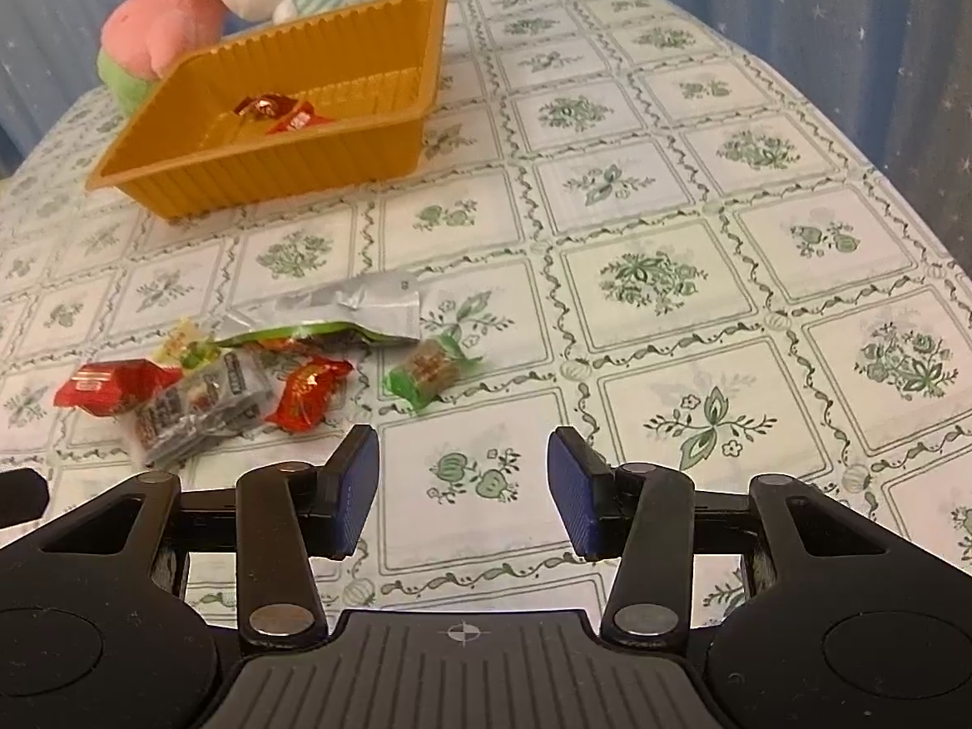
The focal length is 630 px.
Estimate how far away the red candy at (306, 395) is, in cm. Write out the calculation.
Real span ≈ 4.0 cm
Edge pixels: (286, 430), (328, 358)
Span in the image = √((328 - 286)² + (430 - 358)²) = 83 px
Depth = focal length × real span / span in the image = 630 × 4.0 / 83 = 30.4 cm
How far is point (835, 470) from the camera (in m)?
0.207
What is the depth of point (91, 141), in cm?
63.4
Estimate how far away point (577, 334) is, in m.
0.288
